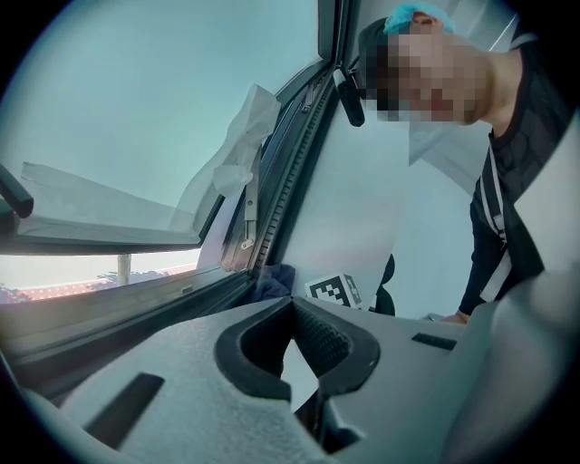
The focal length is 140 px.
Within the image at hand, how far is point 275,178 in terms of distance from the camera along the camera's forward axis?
298 millimetres

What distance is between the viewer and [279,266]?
1.025ft

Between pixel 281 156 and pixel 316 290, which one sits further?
pixel 281 156

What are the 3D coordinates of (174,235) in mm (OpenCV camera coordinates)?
(-242, 11, 236)

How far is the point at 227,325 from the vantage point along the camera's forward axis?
0.205ft

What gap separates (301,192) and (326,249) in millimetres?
151

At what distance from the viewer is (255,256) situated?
0.281 meters

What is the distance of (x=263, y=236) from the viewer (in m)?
0.279

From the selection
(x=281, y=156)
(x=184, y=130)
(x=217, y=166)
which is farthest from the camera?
(x=281, y=156)

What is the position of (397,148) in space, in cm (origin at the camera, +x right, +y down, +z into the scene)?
(32.2, -24.7, 31.3)

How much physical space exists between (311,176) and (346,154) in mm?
121

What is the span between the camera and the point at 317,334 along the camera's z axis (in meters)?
0.072

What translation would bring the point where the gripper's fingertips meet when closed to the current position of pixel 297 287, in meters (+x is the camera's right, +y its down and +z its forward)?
(0.010, 0.087, 0.208)

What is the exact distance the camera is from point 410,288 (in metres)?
0.320

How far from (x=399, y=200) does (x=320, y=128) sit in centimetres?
28.8

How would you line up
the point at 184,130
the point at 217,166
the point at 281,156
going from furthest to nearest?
the point at 281,156 > the point at 217,166 > the point at 184,130

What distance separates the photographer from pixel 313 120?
11.46 inches

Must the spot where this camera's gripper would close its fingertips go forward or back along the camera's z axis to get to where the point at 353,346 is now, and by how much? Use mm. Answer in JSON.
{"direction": "back", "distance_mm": 64}

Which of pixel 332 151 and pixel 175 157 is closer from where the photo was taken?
pixel 175 157

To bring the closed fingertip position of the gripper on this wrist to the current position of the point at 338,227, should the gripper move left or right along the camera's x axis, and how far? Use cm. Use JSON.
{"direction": "right", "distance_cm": 10.7}

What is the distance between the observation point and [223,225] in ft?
1.124

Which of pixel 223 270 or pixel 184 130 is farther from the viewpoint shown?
pixel 223 270

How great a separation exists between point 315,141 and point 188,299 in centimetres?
41.3

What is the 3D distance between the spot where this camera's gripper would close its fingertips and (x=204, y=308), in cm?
14.3

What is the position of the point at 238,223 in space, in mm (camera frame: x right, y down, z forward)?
(-129, -17, 330)

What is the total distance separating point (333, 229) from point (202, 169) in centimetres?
32.0

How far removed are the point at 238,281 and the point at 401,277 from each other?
1.425 feet
